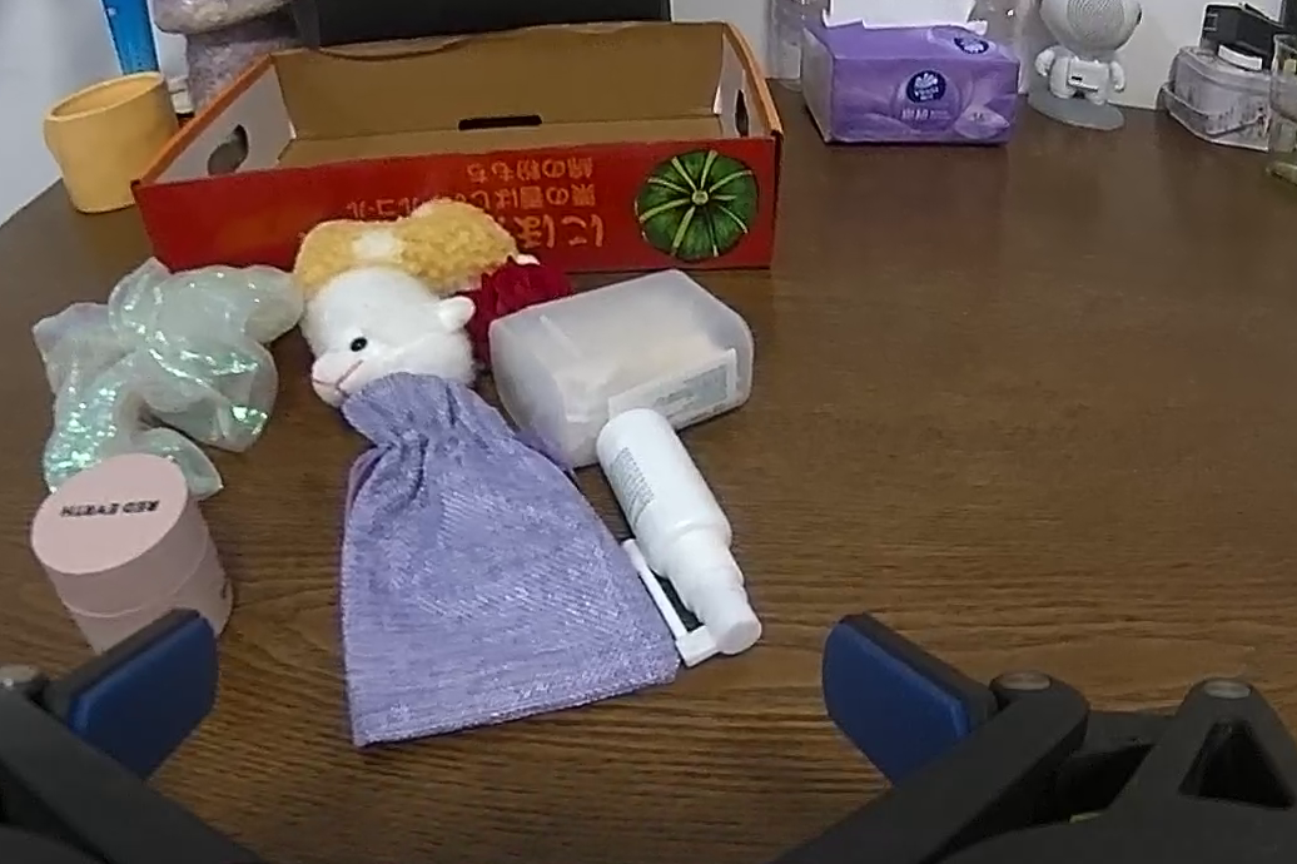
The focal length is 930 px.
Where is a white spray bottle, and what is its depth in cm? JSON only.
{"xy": [674, 512], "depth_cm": 28.7}
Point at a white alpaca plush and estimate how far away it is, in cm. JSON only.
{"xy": [386, 337], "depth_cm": 35.1}
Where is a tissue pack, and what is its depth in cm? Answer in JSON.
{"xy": [912, 87], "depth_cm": 55.1}
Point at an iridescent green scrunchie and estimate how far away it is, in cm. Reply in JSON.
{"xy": [173, 362], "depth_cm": 35.3}
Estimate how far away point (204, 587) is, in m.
0.28
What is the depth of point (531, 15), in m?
0.62
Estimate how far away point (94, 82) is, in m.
0.85
